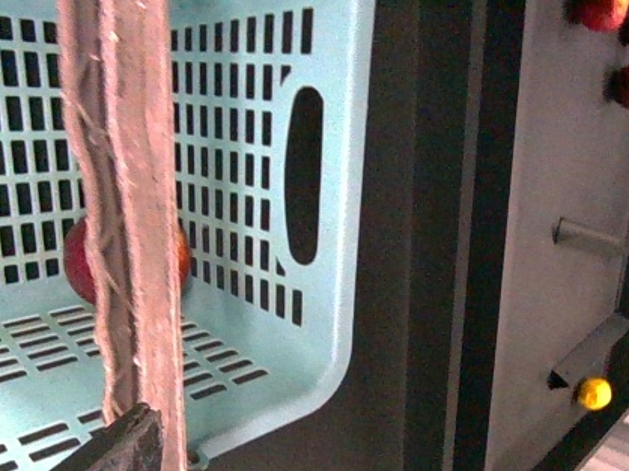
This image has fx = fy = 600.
Operator: Sideways, where's the basket located at <348, 33> compared to the fingertips? (Unit: millimetres)
Robot: 9 millimeters left.
Operator: Give the up/down error between the gripper's forward axis and the basket located at <348, 33>, measured in the wrist camera view. (Unit: millimetres)
Robot: 29 millimeters up.
